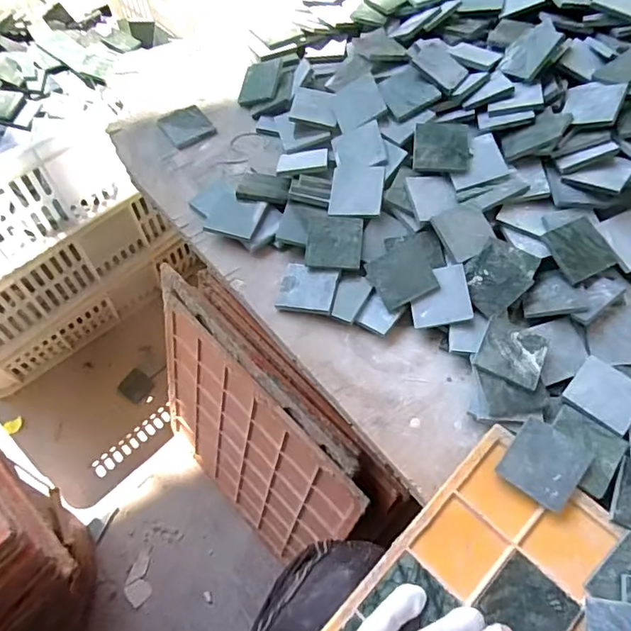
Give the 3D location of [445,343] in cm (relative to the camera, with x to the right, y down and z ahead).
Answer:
(11.0, 2.4, 44.2)

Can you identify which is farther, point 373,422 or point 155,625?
point 155,625

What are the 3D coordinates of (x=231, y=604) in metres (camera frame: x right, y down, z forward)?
(-0.125, 0.430, 0.782)

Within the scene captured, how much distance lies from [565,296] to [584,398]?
0.285 ft

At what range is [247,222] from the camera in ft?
1.590

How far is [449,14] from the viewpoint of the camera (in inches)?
22.27

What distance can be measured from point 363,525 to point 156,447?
0.465 m

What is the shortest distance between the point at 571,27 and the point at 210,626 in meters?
0.885

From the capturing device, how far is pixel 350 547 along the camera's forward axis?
1.457 feet

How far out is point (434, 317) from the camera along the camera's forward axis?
438 mm

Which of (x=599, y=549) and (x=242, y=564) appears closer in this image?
(x=599, y=549)

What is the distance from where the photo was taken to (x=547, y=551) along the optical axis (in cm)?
36.0

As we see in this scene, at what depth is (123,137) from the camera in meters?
0.548

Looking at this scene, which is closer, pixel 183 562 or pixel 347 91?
pixel 347 91

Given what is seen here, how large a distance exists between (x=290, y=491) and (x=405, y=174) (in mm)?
406

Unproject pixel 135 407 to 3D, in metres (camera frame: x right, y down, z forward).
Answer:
(-0.314, 0.160, 0.918)

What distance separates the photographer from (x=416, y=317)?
443 mm

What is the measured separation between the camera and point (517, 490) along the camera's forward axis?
14.76 inches

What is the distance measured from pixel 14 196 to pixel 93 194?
0.333 ft

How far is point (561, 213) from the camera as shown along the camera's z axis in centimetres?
45.8

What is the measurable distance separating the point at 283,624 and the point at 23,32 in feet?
2.825

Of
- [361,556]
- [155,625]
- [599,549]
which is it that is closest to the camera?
[599,549]

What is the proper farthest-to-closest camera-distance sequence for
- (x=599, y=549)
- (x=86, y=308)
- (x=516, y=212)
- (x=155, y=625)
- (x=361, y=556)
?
(x=86, y=308), (x=155, y=625), (x=516, y=212), (x=361, y=556), (x=599, y=549)
